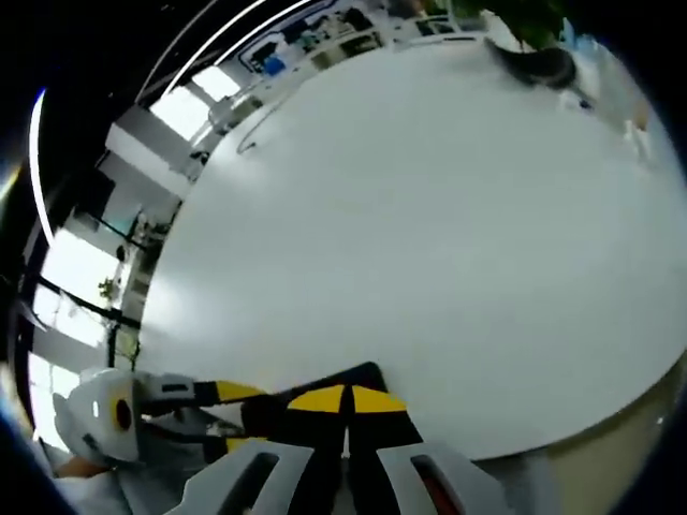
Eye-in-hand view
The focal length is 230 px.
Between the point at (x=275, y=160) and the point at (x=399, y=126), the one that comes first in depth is the point at (x=399, y=126).
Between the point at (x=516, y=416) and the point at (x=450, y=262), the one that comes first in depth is the point at (x=516, y=416).
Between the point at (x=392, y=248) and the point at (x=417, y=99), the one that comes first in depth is the point at (x=392, y=248).
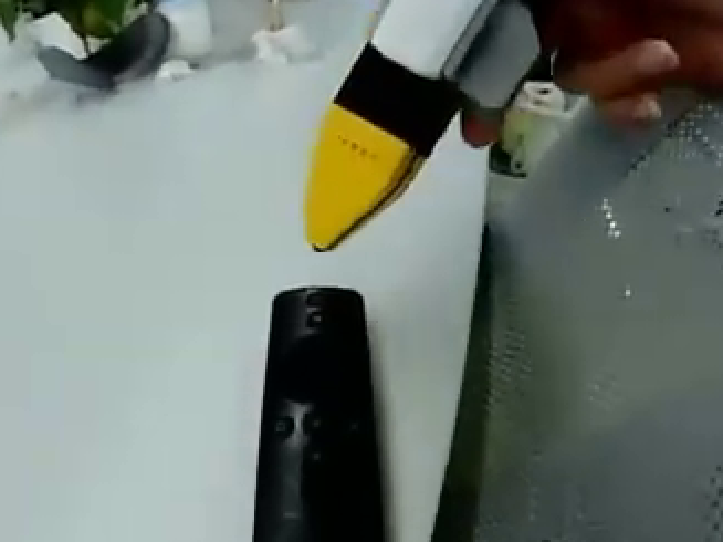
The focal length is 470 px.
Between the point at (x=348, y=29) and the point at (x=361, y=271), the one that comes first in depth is the point at (x=361, y=271).
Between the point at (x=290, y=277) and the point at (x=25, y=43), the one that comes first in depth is the point at (x=290, y=277).
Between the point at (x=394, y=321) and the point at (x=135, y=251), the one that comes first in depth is the point at (x=394, y=321).
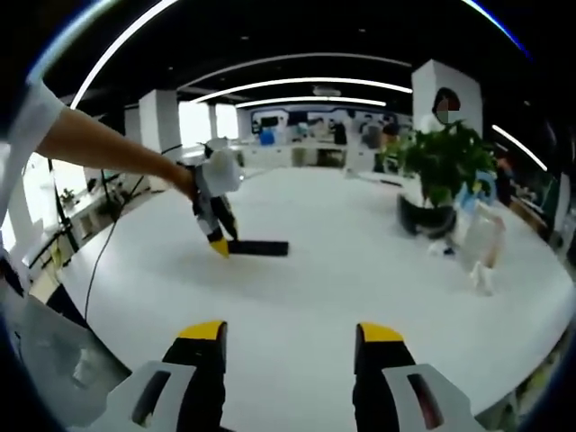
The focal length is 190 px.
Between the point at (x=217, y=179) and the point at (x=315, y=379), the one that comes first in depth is the point at (x=315, y=379).
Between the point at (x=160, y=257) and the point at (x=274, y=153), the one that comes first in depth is the point at (x=160, y=257).
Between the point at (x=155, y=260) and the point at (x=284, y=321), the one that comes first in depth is the point at (x=284, y=321).
